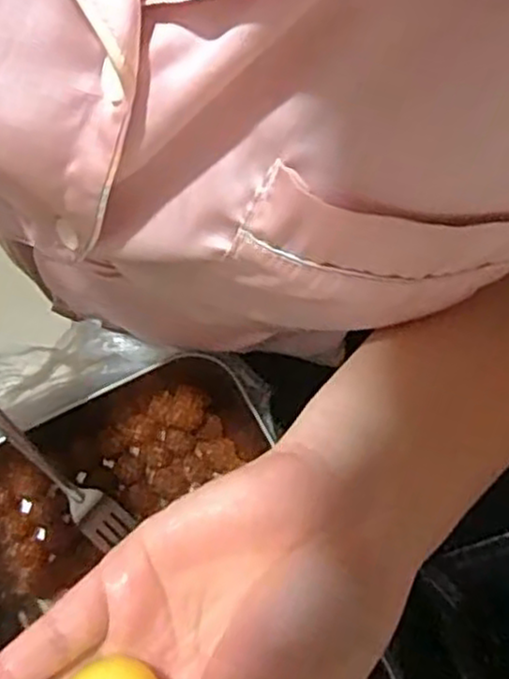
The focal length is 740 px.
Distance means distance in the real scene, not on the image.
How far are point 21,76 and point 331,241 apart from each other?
0.101 metres

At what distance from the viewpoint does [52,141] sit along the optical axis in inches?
8.64

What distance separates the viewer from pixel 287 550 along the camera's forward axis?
0.683 ft

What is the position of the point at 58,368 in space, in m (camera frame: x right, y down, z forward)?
(-0.124, 0.018, 0.453)

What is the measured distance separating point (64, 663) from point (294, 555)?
0.074 m

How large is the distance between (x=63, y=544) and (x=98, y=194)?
28.8 centimetres

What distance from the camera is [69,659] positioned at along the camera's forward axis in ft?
0.681

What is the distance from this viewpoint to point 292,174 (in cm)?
20.3

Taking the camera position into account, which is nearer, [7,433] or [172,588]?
[172,588]

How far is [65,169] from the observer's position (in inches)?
8.91

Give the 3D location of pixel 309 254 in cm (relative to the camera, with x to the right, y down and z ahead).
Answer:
(1.5, -2.5, 21.7)

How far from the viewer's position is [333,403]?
237mm

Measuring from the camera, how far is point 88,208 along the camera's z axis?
238mm

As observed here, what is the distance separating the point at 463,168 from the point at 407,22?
0.038m

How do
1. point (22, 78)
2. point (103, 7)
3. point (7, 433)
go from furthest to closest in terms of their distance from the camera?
point (7, 433)
point (22, 78)
point (103, 7)

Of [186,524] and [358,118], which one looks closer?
[358,118]

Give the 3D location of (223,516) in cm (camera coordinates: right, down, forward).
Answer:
(-0.9, 5.1, 21.5)

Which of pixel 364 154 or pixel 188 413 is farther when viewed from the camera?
pixel 188 413

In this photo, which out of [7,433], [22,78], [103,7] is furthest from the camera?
[7,433]

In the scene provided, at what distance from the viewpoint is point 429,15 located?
171 mm

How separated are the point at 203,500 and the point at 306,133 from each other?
108 mm

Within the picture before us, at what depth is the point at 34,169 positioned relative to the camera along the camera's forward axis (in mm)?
226

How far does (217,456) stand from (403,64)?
327mm
